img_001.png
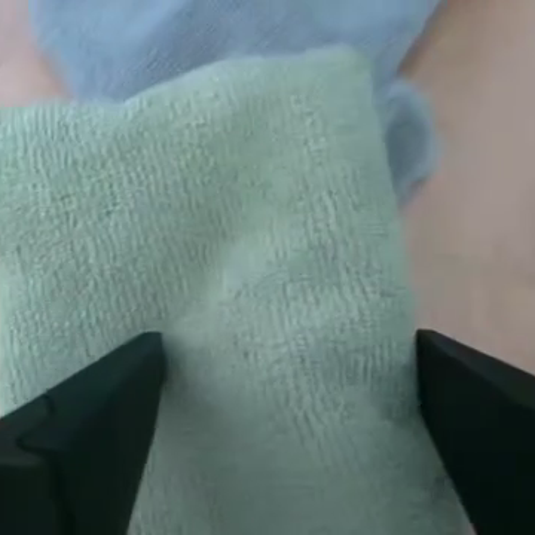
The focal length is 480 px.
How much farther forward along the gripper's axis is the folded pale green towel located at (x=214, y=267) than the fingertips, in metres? Around 0.007 m to go.
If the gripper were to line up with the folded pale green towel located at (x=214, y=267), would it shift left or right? Looks like left.
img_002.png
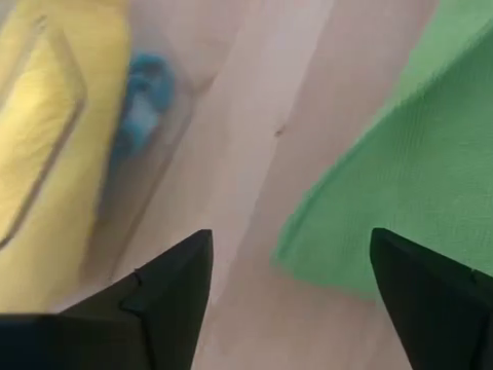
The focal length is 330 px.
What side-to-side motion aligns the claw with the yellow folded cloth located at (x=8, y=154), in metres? About 0.103 m to the left.
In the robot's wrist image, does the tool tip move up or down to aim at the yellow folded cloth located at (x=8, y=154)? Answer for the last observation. It has to go up to point at the yellow folded cloth located at (x=8, y=154).
